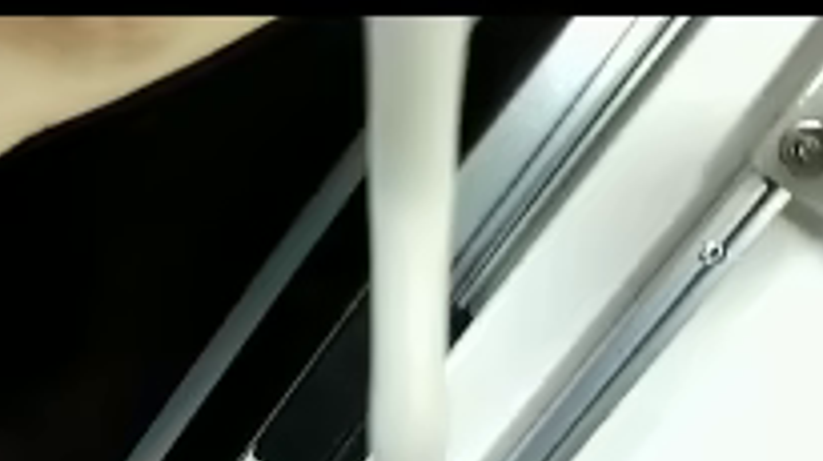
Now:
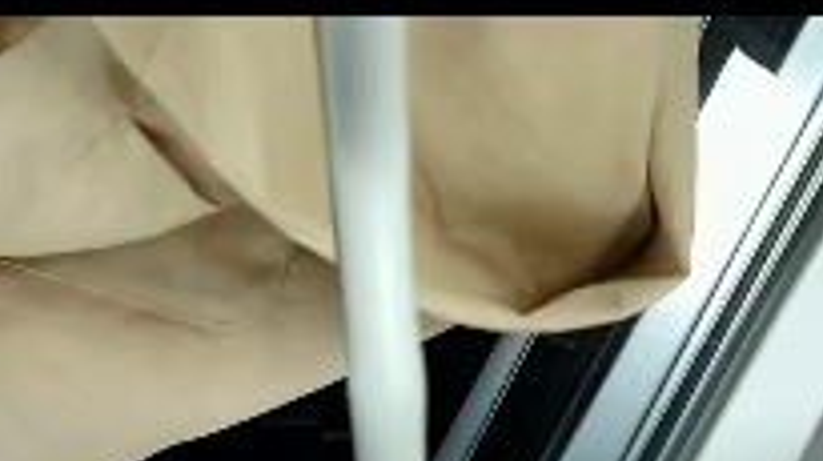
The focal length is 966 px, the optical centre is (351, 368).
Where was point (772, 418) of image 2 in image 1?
[706, 68]
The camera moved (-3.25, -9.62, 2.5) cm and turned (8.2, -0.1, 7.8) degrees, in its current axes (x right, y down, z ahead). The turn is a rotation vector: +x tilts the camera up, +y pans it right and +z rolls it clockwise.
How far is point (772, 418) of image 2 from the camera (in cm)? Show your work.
In image 1: (706, 68)
Lens distortion: small
Corrected for the turn = (706, 68) rotated by (-8.2, 0.1, -7.8) degrees = (662, 170)
Parallax in y = 170 - 418 = -248 px
Pixels from centre = 170 - 368 = -198 px
Depth = (focal length * move down - pixels from centre * move ahead) / parallax = (966 * (-9.62) - (-198) * 2.5) / (-248) = (-9292.92 - (-495)) / (-248) = -8797.92 / (-248) = 35.5 cm
